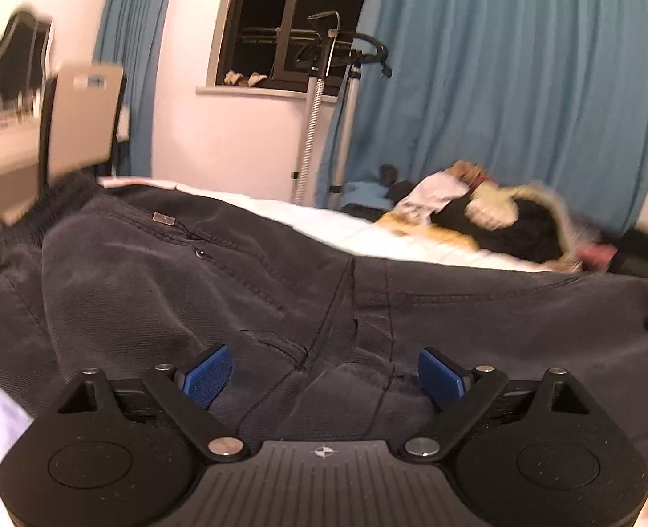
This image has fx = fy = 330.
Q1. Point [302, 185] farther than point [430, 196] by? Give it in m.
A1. 0.20

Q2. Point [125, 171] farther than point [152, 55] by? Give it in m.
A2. 0.20

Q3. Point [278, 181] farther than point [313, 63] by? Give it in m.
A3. 0.49

